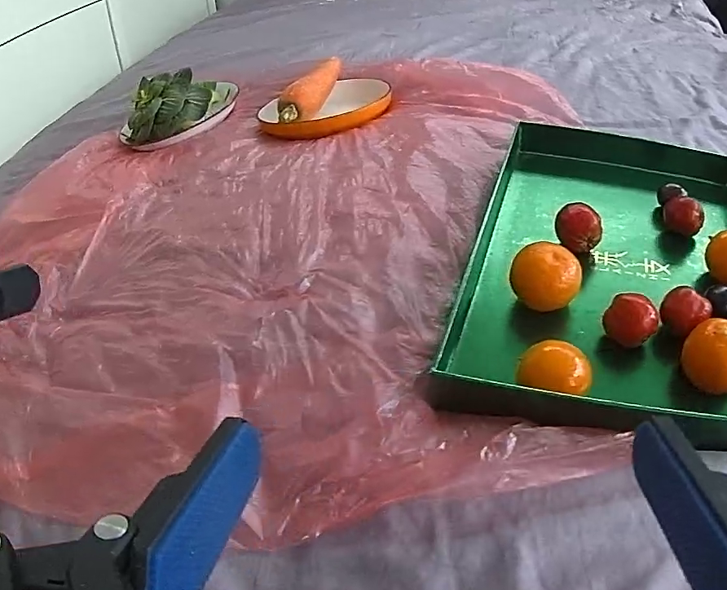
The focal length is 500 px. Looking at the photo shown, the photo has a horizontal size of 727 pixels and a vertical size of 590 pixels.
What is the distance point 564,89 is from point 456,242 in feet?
1.22

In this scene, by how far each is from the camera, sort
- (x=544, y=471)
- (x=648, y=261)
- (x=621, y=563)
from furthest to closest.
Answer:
1. (x=648, y=261)
2. (x=544, y=471)
3. (x=621, y=563)

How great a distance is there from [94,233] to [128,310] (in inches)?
6.05

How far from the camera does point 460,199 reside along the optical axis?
1.279 ft

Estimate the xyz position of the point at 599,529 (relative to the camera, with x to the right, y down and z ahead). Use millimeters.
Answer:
(101, 106, 188)

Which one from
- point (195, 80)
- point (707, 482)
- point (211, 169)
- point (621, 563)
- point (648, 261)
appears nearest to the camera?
point (707, 482)

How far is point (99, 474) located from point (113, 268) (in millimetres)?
217

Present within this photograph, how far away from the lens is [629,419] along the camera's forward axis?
215 millimetres

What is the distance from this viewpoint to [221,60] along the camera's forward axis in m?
0.88

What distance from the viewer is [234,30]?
3.568 ft

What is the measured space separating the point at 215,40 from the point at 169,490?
1.20m

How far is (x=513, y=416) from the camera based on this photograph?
9.60 inches

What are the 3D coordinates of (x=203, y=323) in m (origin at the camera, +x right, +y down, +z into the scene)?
(-0.113, 0.020, 0.341)

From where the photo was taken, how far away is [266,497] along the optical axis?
9.14 inches

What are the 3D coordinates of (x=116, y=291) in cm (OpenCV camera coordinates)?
(-21.1, -0.2, 39.1)

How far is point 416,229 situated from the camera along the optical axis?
36.9cm

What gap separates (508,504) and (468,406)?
2.31 inches

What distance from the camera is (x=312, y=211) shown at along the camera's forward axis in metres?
0.41

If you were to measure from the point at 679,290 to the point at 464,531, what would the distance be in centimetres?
19.5

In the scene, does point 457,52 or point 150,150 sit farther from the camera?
point 457,52

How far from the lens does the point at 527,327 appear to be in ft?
0.96

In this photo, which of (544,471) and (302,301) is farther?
(302,301)
